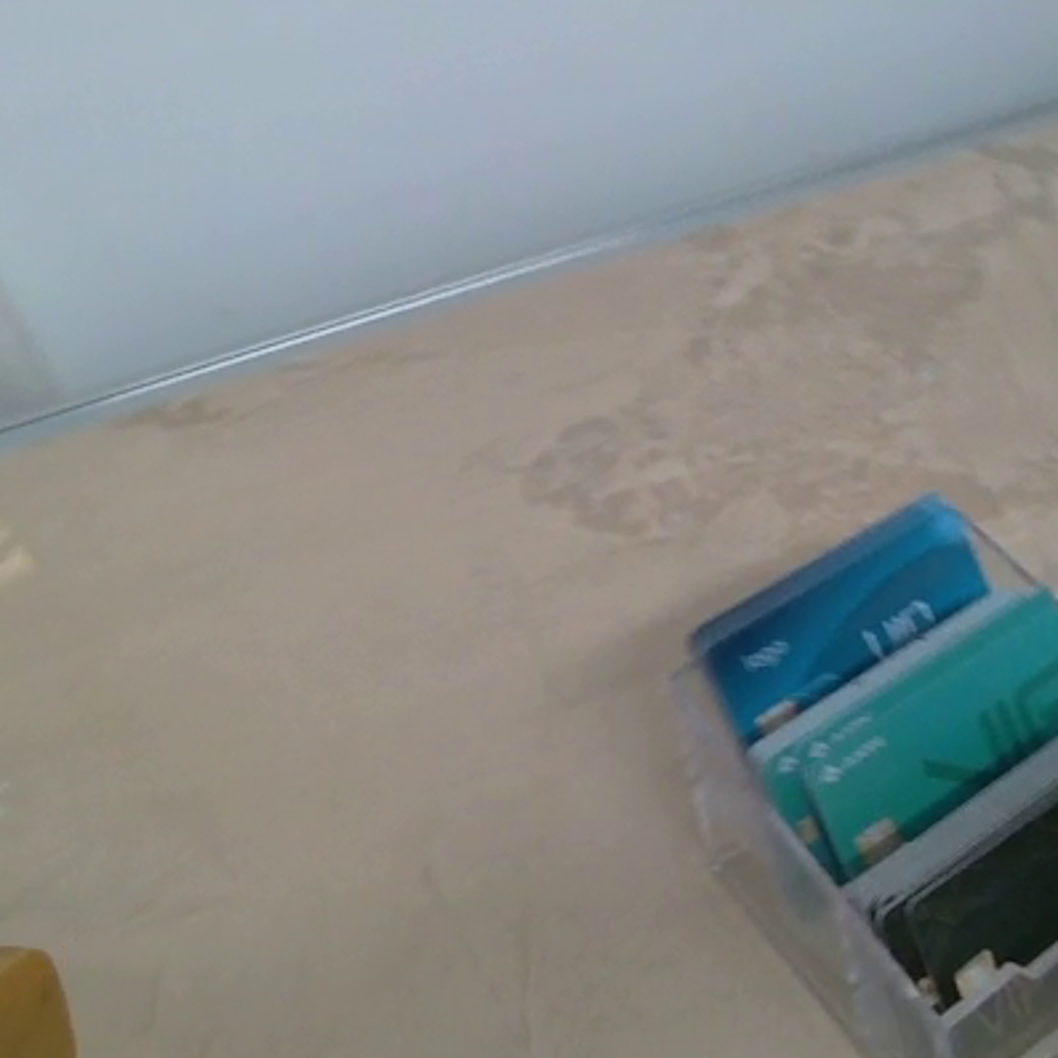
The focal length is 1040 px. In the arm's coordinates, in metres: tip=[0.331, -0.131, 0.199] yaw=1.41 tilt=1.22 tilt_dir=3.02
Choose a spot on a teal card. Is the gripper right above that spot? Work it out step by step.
Teal card: at (960, 715)
Going straight down, the gripper lands: below the picture
Error right in the picture: about 0.085 m
Error up in the picture: about 0.120 m
Picture right, in the arm's axes = (cos(yaw), sin(yaw)) = (cos(1.41), sin(1.41)) = (0.160, 0.987)
Picture up, in the arm's axes = (-sin(yaw), cos(yaw)) = (-0.987, 0.160)
Move = error right * picture right + error up * picture up = 0.085 * (0.160, 0.987) + 0.120 * (-0.987, 0.160) = (-0.105, 0.103) m
Goal = tip + move = (0.331, -0.131) + (-0.105, 0.103) = (0.226, -0.028) m
Distance to move = sqrt((-0.105)^2 + 0.103^2) = 0.147 m
Lined up (within 0.02 m)? 0.147 >= 0.02, so no
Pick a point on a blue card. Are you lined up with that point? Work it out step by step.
Blue card: at (854, 608)
Going straight down, the gripper lands: below the picture
Error right in the picture: about 0.062 m
Error up in the picture: about 0.149 m
Picture right, in the arm's axes = (cos(yaw), sin(yaw)) = (cos(1.41), sin(1.41)) = (0.160, 0.987)
Picture up, in the arm's axes = (-sin(yaw), cos(yaw)) = (-0.987, 0.160)
Move = error right * picture right + error up * picture up = 0.062 * (0.160, 0.987) + 0.149 * (-0.987, 0.160) = (-0.137, 0.085) m
Goal = tip + move = (0.331, -0.131) + (-0.137, 0.085) = (0.194, -0.046) m
Distance to move = sqrt((-0.137)^2 + 0.085^2) = 0.161 m
Lined up (within 0.02 m)? 0.161 >= 0.02, so no
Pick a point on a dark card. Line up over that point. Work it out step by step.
Dark card: at (1043, 862)
Going straight down, the gripper lands: below the picture
Error right in the picture: about 0.097 m
Error up in the picture: about 0.085 m
Picture right, in the arm's axes = (cos(yaw), sin(yaw)) = (cos(1.41), sin(1.41)) = (0.160, 0.987)
Picture up, in the arm's axes = (-sin(yaw), cos(yaw)) = (-0.987, 0.160)
Move = error right * picture right + error up * picture up = 0.097 * (0.160, 0.987) + 0.085 * (-0.987, 0.160) = (-0.068, 0.109) m
Goal = tip + move = (0.331, -0.131) + (-0.068, 0.109) = (0.263, -0.022) m
Distance to move = sqrt((-0.068)^2 + 0.109^2) = 0.128 m
Lined up to begin with (within 0.02 m)? 0.128 >= 0.02, so no
